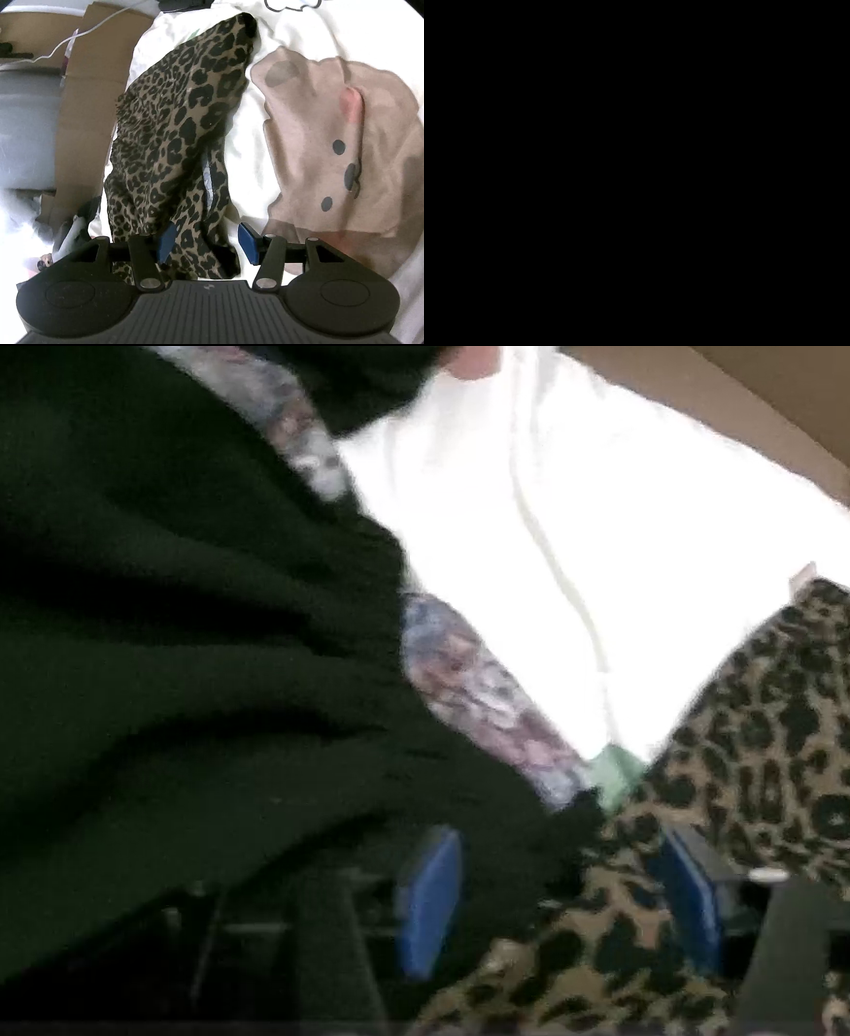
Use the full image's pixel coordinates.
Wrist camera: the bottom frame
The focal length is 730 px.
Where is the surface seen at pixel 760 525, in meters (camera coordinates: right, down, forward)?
(0.193, -0.098, 0.377)

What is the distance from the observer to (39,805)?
138mm

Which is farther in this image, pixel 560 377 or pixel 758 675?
pixel 560 377

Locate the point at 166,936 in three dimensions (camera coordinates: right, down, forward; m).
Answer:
(-0.035, 0.032, 0.087)

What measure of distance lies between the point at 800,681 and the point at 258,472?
0.260 m

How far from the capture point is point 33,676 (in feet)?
0.487

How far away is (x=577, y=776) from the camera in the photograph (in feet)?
0.847

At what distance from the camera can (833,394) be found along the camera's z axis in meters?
0.462

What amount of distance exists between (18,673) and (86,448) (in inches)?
2.65

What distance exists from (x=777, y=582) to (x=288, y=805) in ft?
1.004

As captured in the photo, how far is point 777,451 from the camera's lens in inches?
18.75

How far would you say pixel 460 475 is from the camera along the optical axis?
0.319 m

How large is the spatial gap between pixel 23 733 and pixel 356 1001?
0.357ft

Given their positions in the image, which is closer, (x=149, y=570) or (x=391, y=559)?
(x=149, y=570)

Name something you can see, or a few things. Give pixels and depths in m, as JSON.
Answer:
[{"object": "dark green garment", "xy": [81, 592], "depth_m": 0.169}]

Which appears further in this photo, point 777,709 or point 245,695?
point 777,709

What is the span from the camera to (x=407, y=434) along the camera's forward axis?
12.16 inches

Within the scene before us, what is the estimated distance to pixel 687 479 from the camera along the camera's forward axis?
37.5 cm
